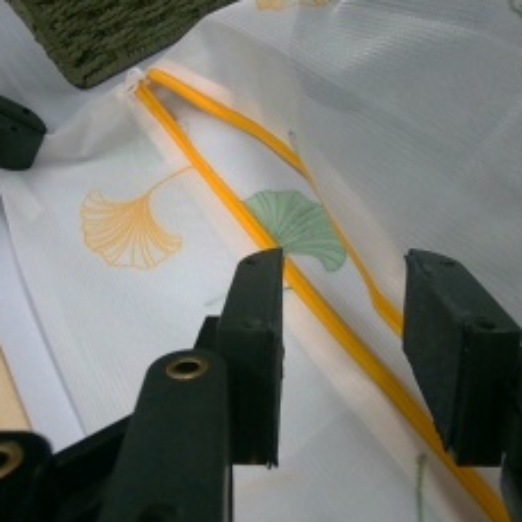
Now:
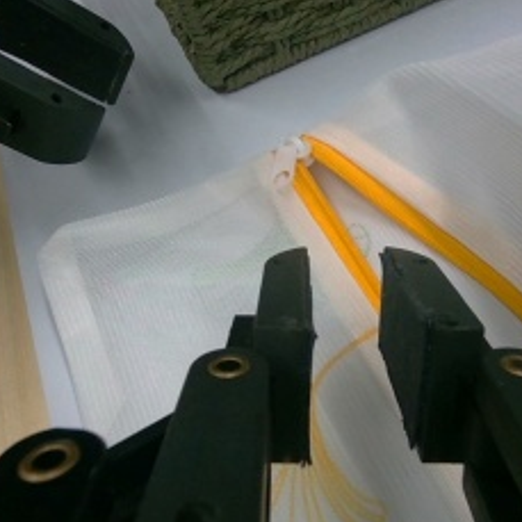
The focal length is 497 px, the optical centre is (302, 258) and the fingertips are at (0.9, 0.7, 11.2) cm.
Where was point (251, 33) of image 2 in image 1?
[96, 44]
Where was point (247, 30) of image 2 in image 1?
[92, 43]
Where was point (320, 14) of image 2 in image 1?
[141, 29]
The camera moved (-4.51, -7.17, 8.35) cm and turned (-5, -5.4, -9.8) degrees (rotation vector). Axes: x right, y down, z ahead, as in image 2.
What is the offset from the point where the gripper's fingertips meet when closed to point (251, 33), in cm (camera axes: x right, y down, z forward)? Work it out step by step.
Same point in image 1: (96, 44)
Lens distortion: small
Corrected for the turn = (96, 44) rotated by (5, 5.4, 9.8) degrees = (184, -31)
Disparity in x = 184 - 251 = -67 px
Pixels from centre = 184 - 302 = -118 px
Depth = (focal length * move right - pixels from centre * move ahead) / disparity = (497 * (-4.51) - (-118) * 8.35) / (-67) = (-2241.47 - (-985.3)) / (-67) = -1256.17 / (-67) = 18.7 cm
Right of the camera = (x - centre x) * depth / focal length = (251 - 302) * 18.7 / 497 = -1.9 cm
Down from the camera = (y - centre y) * depth / focal length = (33 - 258) * 18.7 / 497 = -8.5 cm
From the fingertips = (right, down, depth) - fingertips = (-1.9, -8.5, 18.7) - (0.9, 0.7, 11.2) = (-2.8, -9.2, 7.5) cm
Between the fingers? no
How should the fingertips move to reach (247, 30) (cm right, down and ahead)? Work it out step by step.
Same point in image 1: (92, 43)
Lens distortion: small
Corrected for the turn = (92, 43) rotated by (5, 5.4, 9.8) degrees = (180, -32)
Disparity in x = 180 - 247 = -67 px
Pixels from centre = 180 - 302 = -122 px
Depth = (focal length * move right - pixels from centre * move ahead) / disparity = (497 * (-4.51) - (-122) * 8.35) / (-67) = (-2241.47 - (-1018.7)) / (-67) = -1222.77 / (-67) = 18.3 cm
Right of the camera = (x - centre x) * depth / focal length = (247 - 302) * 18.3 / 497 = -2.0 cm
Down from the camera = (y - centre y) * depth / focal length = (30 - 258) * 18.3 / 497 = -8.4 cm
From the fingertips = (right, down, depth) - fingertips = (-2.0, -8.4, 18.3) - (0.9, 0.7, 11.2) = (-2.9, -9.1, 7.1) cm
Between the fingers? no
